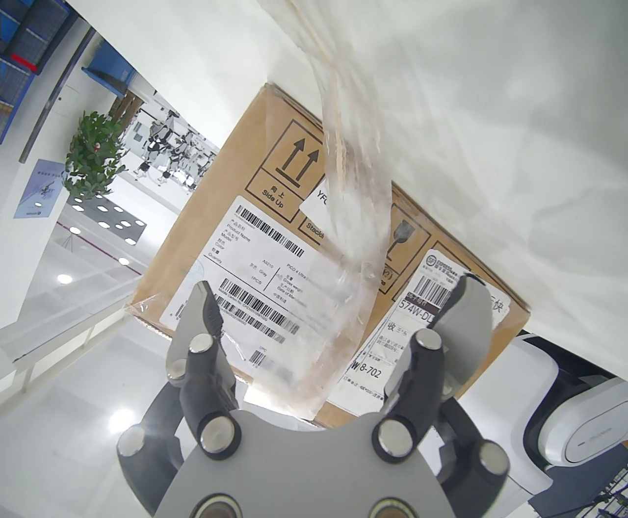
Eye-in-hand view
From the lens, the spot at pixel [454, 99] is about 2.4 inches away.
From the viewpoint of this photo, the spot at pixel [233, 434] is 2.2 inches away.
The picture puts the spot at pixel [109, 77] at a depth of 95.7 inches.
